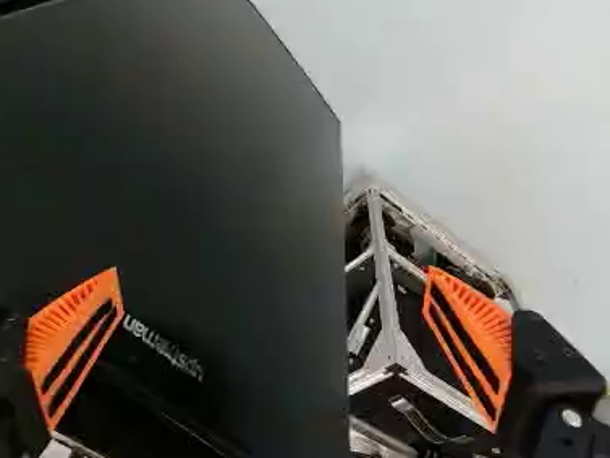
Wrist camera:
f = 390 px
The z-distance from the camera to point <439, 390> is 611 mm.
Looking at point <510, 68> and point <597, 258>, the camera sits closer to point <510, 68>.
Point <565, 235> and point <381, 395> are 757 mm apart.
